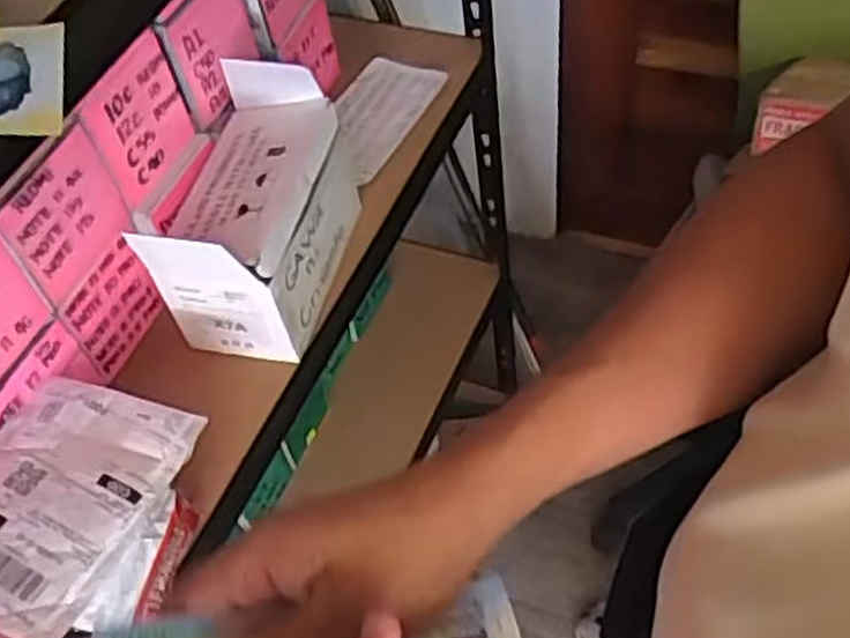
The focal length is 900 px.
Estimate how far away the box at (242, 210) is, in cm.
69.0
